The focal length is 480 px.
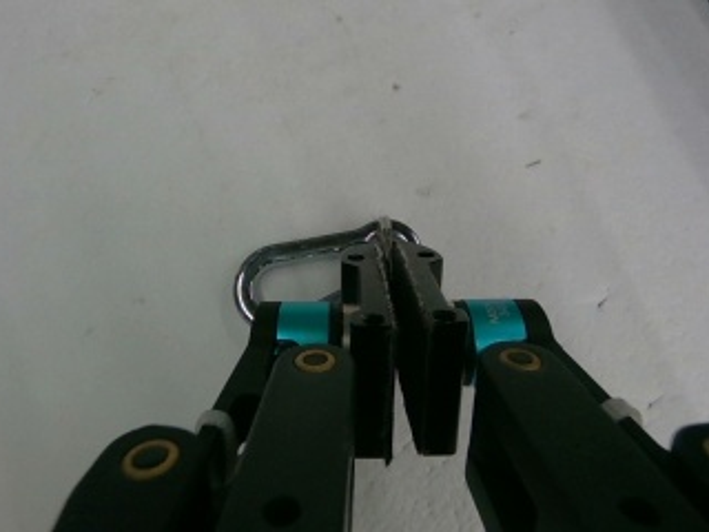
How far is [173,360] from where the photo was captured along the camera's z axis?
4.76 inches

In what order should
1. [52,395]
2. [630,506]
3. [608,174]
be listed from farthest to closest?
[608,174] → [52,395] → [630,506]

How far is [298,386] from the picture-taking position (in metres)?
0.063

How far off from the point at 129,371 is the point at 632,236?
14.0 centimetres

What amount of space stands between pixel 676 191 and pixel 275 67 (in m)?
0.121

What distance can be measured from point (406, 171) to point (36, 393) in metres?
0.112

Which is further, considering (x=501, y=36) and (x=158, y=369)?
(x=501, y=36)

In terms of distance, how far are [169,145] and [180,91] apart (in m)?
0.016

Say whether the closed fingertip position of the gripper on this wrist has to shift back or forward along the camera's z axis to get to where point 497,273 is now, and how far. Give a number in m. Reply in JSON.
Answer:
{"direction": "forward", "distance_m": 0.019}

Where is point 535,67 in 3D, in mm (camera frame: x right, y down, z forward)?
(54, -59, 145)

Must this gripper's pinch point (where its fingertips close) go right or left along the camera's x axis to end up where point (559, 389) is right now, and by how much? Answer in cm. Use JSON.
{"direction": "right", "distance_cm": 2.2}

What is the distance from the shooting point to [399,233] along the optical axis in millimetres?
129

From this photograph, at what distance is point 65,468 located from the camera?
114 millimetres

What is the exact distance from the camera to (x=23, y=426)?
11.5 cm

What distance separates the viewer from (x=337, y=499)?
0.154 feet

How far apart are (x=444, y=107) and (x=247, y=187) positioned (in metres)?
0.061

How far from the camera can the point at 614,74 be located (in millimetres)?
147

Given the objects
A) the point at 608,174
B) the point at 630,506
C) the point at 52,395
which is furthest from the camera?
the point at 608,174

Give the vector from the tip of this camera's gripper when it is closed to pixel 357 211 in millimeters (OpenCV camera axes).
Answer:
(-4, -21, 19)

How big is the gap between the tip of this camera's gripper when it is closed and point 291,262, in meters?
0.027

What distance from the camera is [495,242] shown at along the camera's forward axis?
0.134 m

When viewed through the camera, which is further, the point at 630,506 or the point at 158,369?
the point at 158,369

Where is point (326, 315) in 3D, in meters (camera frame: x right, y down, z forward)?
(-0.005, 0.009, 0.083)

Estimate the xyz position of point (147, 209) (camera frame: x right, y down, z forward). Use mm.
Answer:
(-56, -15, 127)

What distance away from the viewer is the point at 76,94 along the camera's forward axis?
131mm

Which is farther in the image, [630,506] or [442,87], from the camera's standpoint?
[442,87]

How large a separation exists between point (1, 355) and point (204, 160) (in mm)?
72
